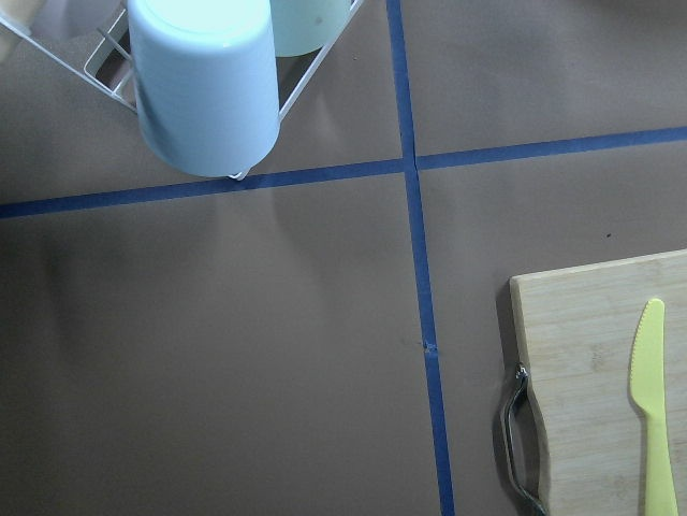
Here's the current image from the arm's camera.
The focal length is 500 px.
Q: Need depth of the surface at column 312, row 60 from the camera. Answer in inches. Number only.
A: 14
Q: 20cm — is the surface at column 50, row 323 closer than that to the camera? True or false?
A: False.
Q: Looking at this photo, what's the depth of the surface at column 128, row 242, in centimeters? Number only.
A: 35
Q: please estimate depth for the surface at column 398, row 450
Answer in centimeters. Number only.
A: 35
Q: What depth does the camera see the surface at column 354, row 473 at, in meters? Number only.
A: 0.35
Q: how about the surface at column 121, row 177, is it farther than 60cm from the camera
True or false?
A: False.
